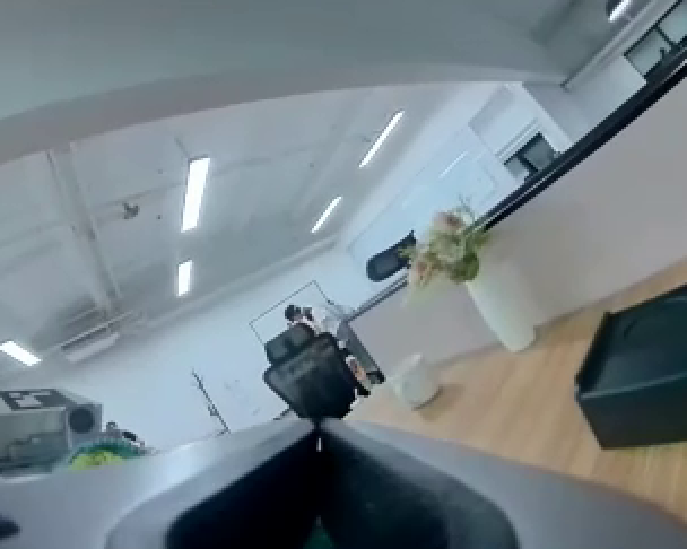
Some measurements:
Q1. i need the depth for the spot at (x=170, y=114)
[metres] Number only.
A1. 1.30

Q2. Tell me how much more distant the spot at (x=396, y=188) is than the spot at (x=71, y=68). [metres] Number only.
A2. 4.53

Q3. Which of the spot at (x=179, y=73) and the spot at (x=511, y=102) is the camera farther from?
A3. spot at (x=511, y=102)

